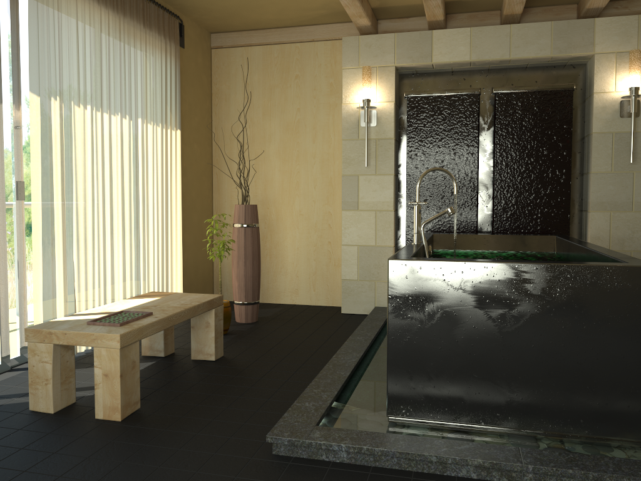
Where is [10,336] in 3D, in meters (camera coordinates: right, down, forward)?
(-1.87, 0.63, 3.35)

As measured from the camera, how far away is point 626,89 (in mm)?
4293

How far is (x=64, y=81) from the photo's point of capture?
3441 millimetres

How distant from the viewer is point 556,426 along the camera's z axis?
229 centimetres

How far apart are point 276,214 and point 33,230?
8.29 feet

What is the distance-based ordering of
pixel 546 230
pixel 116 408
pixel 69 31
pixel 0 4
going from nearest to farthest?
1. pixel 116 408
2. pixel 0 4
3. pixel 69 31
4. pixel 546 230

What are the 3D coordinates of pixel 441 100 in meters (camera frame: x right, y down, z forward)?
(1.01, -1.10, 4.66)

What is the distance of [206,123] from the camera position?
17.8 feet

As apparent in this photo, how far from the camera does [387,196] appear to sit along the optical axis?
4.80 m

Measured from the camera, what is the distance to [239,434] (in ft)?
7.84

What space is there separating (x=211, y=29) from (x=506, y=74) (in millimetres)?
2785

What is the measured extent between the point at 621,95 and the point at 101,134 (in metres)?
3.89

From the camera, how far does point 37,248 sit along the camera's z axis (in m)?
3.24

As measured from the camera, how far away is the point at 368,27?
483cm

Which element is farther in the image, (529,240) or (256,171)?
(256,171)

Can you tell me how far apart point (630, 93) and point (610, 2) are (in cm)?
94

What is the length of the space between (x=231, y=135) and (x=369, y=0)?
1834mm

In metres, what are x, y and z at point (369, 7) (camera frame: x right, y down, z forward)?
(0.40, -1.87, 4.63)

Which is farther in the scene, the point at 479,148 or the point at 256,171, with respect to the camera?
the point at 256,171

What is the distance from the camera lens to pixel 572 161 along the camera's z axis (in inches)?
185

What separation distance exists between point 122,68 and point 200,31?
1.49 m

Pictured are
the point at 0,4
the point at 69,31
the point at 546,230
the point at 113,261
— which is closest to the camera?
the point at 0,4
